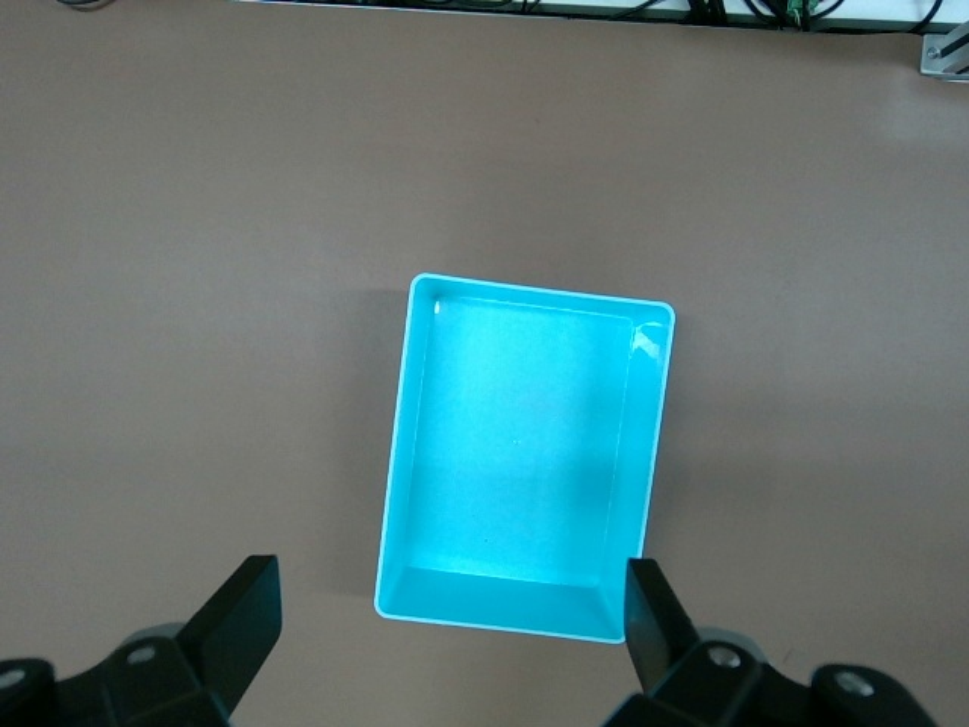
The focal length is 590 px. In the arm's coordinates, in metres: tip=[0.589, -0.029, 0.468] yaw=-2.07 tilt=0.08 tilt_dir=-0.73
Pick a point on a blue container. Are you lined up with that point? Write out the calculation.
Blue container: pixel (398, 453)
Where the gripper would land: (473, 422)
Offset right in the picture ≈ -0.069 m
Offset up in the picture ≈ -0.019 m
Picture right, in the arm's axes = (cos(yaw), sin(yaw)) = (cos(-2.07), sin(-2.07)) = (-0.479, -0.878)
Picture up, in the arm's axes = (-sin(yaw), cos(yaw)) = (0.878, -0.479)
Move = offset right × picture right + offset up × picture up = -0.069 × (-0.479, -0.878) + (-0.019) × (0.878, -0.479) = (0.016, 0.070) m
New position = tip + move = (0.589, -0.029) + (0.016, 0.070) = (0.605, 0.041) m
Distance to move = √(0.016² + 0.070²) = 0.072 m
Lined up (within 0.02 m)? 0.072 ≥ 0.02, so no
